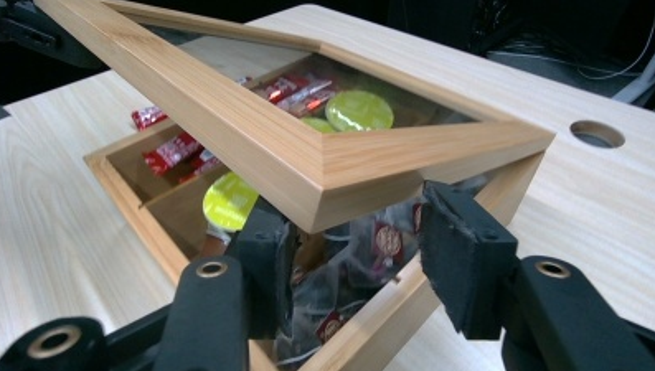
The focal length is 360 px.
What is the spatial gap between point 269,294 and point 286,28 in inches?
24.12

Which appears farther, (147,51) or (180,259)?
(180,259)

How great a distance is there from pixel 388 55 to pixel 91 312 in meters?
0.467

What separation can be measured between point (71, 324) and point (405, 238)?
172 mm

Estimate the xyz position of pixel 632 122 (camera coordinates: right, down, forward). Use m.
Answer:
(0.332, -0.068, 0.386)

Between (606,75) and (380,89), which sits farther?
(606,75)

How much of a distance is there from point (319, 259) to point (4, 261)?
0.253m

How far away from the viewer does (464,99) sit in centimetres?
27.4

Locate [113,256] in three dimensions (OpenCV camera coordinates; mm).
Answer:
(-169, 56, 281)

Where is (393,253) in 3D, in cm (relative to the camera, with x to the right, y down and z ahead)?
(3.6, 3.6, 19.3)

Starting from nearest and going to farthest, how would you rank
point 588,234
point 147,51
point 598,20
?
point 147,51 → point 588,234 → point 598,20

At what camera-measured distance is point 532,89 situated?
0.441 metres

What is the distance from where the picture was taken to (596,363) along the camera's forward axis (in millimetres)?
44

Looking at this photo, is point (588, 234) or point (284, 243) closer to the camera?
point (284, 243)

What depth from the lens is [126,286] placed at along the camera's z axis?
26.2 cm

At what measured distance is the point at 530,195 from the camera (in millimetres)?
314

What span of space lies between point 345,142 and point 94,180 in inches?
13.34

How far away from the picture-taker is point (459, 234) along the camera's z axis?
0.072 meters

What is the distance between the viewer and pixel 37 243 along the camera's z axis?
0.293m

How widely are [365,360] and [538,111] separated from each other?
0.365 m

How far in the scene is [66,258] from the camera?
0.922 feet

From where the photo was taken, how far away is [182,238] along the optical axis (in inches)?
9.79

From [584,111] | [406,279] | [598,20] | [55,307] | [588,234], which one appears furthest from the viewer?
[598,20]
